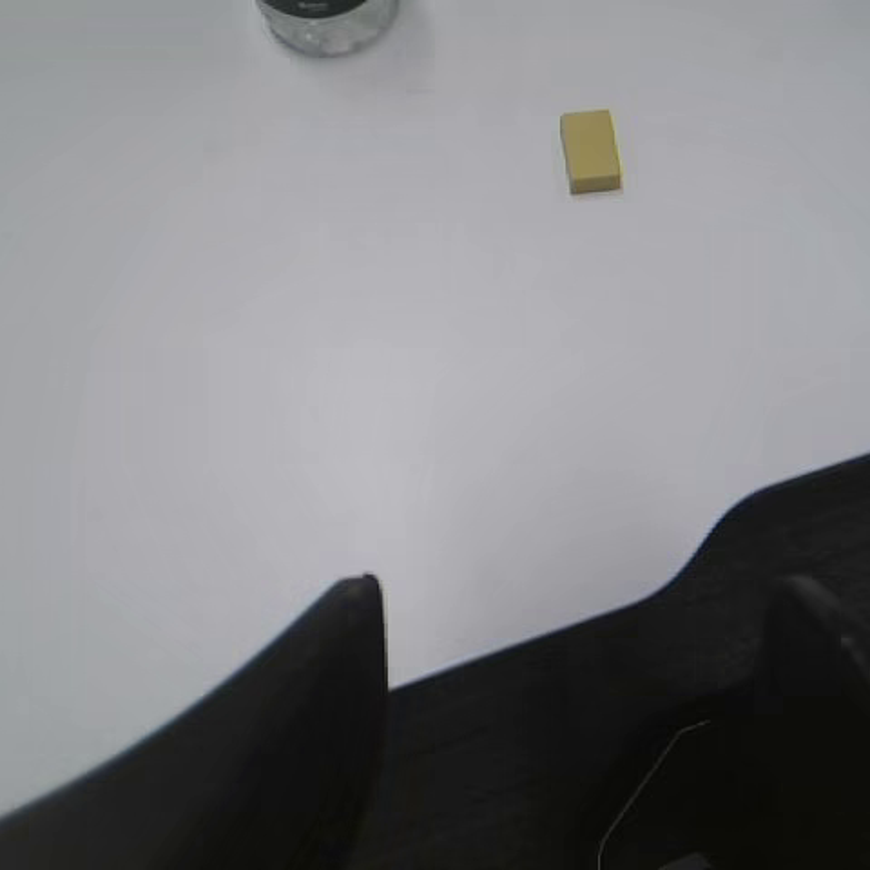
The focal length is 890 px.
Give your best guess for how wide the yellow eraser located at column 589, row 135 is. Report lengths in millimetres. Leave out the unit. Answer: 20
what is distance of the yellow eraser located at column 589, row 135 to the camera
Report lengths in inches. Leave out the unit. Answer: 14.7
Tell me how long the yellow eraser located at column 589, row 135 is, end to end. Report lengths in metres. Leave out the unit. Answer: 0.034
